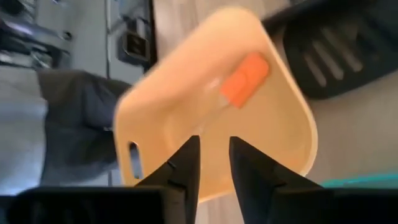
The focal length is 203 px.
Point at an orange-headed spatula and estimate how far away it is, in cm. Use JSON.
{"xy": [244, 81], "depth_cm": 22.6}
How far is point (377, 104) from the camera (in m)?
0.160
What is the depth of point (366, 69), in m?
0.143
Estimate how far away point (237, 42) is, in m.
0.206
